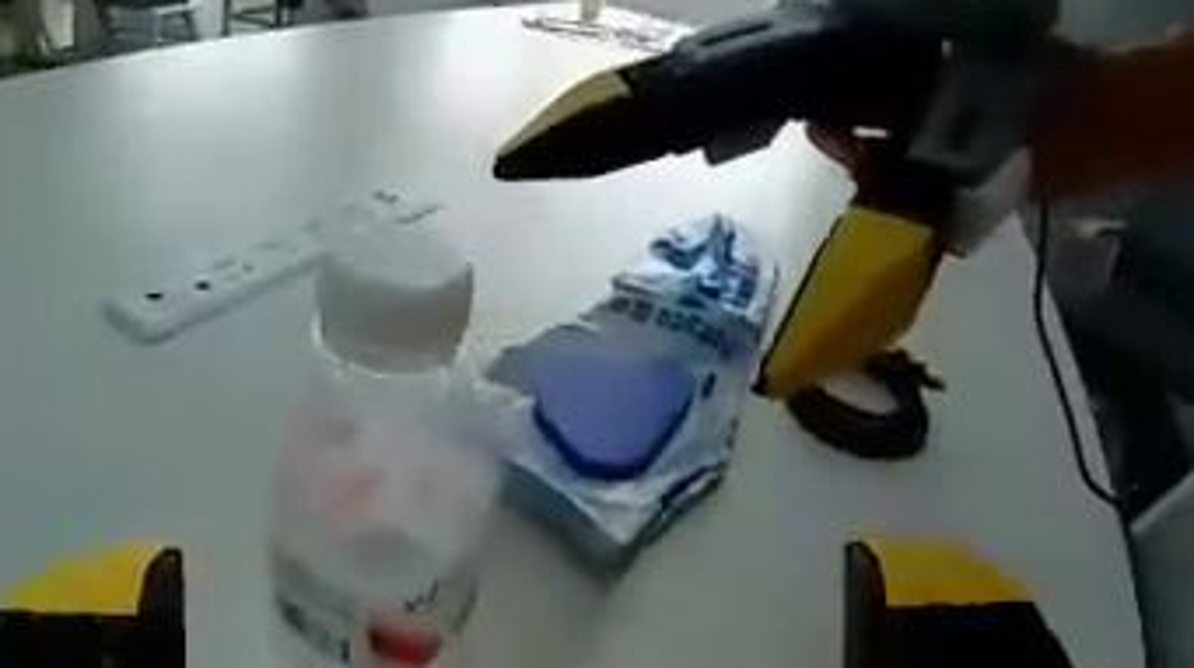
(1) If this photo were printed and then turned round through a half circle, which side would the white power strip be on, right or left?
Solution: right
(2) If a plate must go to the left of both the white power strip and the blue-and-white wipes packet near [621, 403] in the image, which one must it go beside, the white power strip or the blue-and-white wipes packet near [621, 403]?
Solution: the white power strip
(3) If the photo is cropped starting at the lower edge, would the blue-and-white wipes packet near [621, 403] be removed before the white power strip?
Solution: yes
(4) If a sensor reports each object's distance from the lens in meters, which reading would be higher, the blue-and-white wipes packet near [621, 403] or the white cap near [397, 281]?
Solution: the blue-and-white wipes packet
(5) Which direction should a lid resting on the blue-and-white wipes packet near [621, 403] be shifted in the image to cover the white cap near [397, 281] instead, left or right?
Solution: left
